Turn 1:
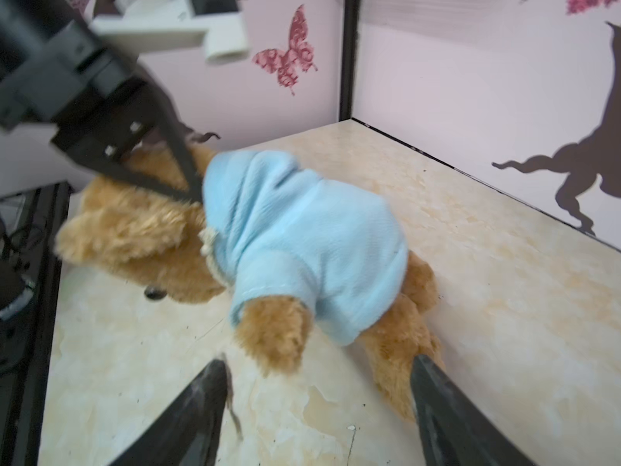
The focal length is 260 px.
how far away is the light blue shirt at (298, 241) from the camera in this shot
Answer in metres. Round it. 0.17
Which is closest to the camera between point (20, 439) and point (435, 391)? point (435, 391)
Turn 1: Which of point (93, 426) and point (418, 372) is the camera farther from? point (93, 426)
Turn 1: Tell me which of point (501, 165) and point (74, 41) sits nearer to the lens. point (74, 41)
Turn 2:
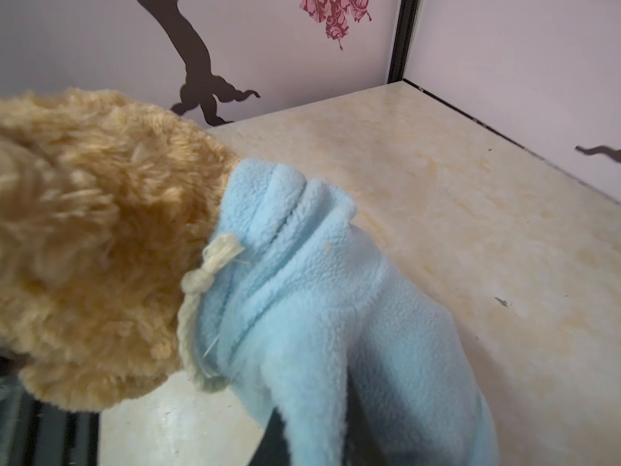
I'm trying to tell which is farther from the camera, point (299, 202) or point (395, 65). point (395, 65)
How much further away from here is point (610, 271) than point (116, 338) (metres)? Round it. 0.23
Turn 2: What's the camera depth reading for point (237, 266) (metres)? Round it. 0.09
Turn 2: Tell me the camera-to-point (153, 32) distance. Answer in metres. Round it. 0.47
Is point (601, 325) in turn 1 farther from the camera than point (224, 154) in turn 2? Yes
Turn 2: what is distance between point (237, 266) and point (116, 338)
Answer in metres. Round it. 0.04
